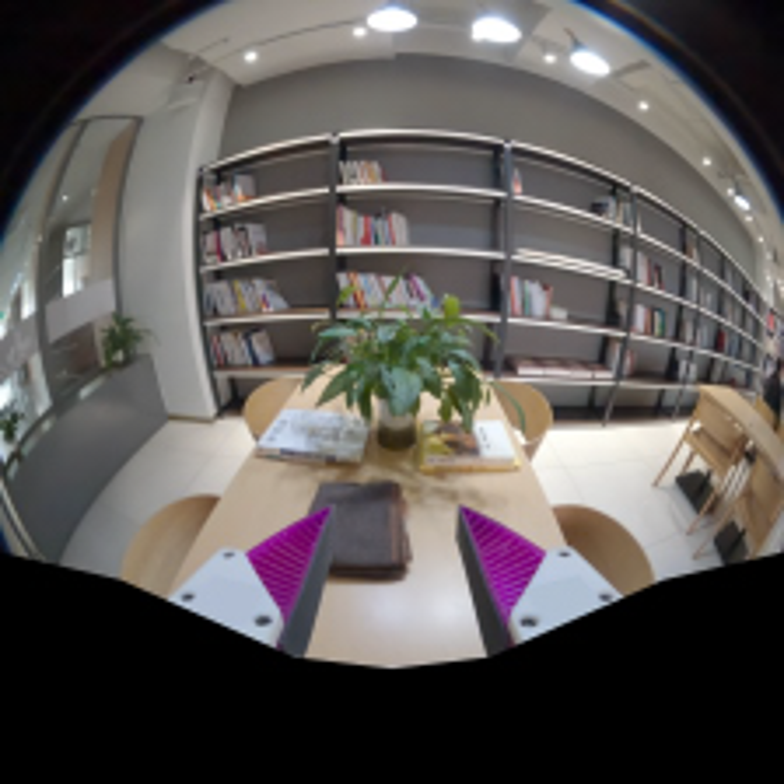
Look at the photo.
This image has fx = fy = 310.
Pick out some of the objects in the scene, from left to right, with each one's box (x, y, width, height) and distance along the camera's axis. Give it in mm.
1. wooden table: [175, 434, 389, 231], 353 mm
2. wooden chair: [242, 378, 59, 63], 1057 mm
3. white book: [256, 410, 112, 52], 736 mm
4. dark brown leather notebook: [312, 483, 101, 95], 484 mm
5. yellow book: [416, 420, 106, 52], 675 mm
6. wooden chair: [497, 382, 56, 76], 997 mm
7. wooden chair: [553, 504, 101, 91], 472 mm

